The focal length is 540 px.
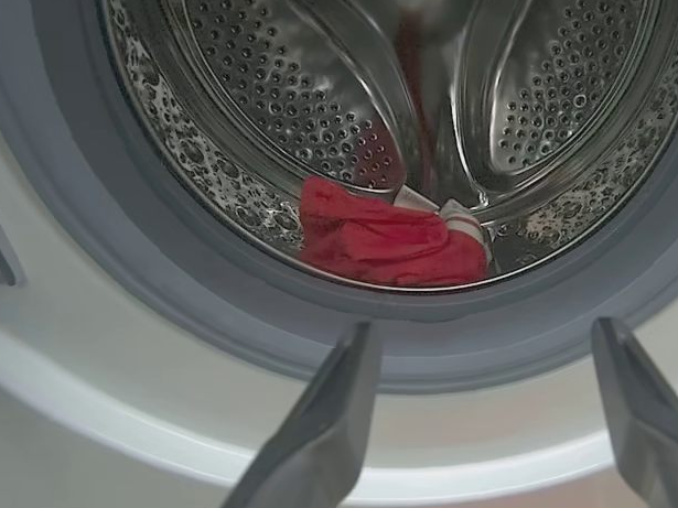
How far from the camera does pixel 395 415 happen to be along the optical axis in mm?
300

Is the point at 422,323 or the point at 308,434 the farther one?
the point at 422,323

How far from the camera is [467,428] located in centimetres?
30.0

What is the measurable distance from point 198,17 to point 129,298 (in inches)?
12.85

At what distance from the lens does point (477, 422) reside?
29.7 cm

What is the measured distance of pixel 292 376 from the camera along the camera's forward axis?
0.29 metres

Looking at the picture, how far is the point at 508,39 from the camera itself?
49.9 cm

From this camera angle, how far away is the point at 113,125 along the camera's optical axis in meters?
0.27

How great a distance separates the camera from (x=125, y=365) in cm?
29.5

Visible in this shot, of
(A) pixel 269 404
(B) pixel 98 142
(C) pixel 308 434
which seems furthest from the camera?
(A) pixel 269 404

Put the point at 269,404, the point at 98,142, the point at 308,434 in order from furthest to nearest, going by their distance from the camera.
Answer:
the point at 269,404 > the point at 98,142 > the point at 308,434

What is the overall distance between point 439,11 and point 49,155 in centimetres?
38.2

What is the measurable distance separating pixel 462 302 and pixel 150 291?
160 millimetres

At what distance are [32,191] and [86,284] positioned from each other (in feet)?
0.15

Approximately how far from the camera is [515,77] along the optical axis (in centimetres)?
51.0

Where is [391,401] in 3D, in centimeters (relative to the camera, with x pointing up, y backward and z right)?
(-8.2, -29.4, 2.8)

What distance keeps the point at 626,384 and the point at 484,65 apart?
49.3 cm

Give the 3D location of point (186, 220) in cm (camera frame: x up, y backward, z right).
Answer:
(1.5, -28.8, -7.2)

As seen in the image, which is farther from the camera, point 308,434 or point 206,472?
point 206,472

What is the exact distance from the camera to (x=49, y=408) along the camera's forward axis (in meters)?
0.29

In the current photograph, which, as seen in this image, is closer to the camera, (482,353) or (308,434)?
(308,434)

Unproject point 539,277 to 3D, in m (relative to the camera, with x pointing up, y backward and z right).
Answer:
(-0.014, -0.297, 0.115)

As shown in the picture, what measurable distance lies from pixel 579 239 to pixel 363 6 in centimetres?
33.7
